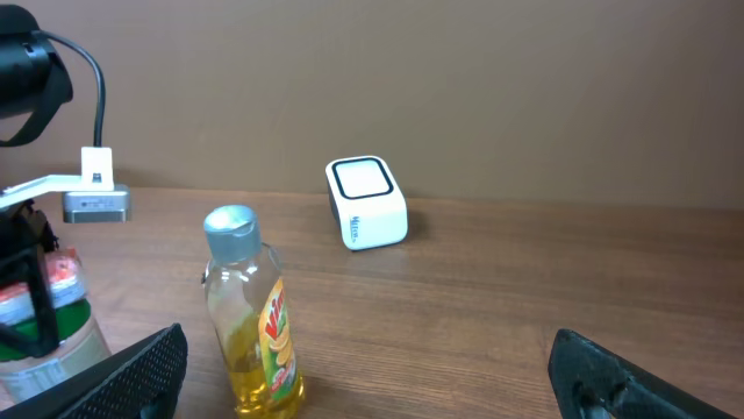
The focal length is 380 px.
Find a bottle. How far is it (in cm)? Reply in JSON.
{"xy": [244, 285], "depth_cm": 22.6}
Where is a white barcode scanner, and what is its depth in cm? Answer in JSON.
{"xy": [367, 201], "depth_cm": 48.3}
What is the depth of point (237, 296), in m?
0.23
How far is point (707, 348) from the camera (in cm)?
32.3
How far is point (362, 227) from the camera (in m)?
0.48
